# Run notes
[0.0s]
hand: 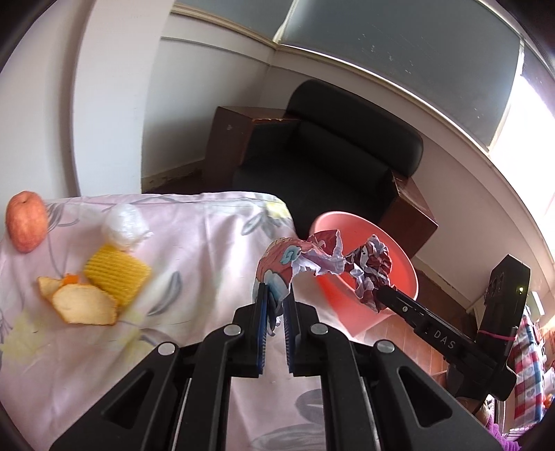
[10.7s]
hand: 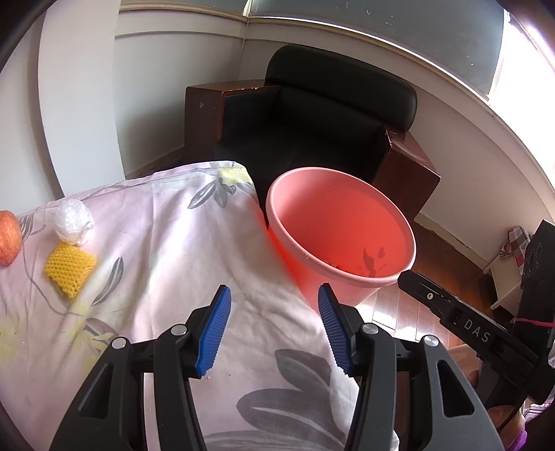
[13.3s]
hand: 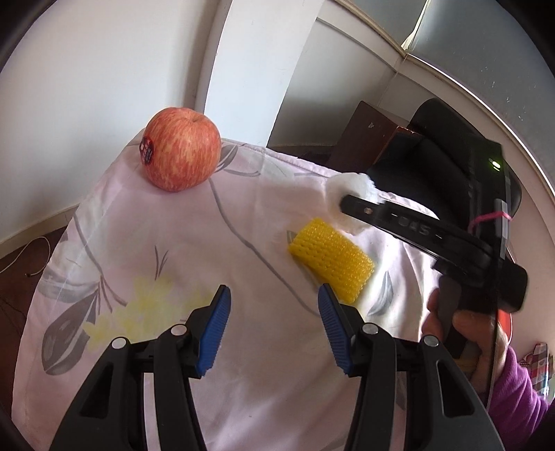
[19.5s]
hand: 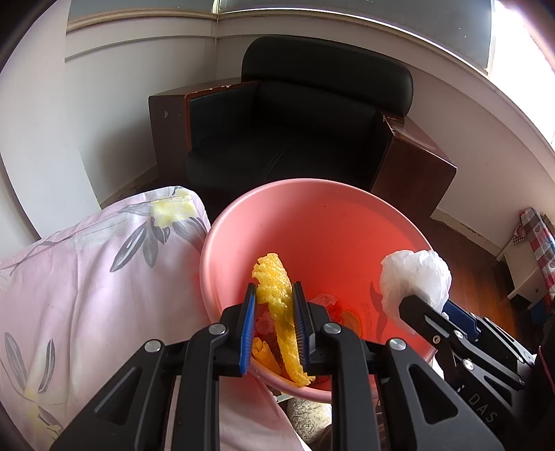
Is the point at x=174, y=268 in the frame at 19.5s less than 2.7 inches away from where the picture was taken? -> no
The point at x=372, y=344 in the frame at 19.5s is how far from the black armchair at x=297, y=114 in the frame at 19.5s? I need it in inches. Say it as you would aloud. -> thirty-six inches
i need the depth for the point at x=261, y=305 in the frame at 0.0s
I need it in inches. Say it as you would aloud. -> four inches
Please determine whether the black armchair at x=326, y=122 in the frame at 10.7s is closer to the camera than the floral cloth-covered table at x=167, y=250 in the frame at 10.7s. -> no
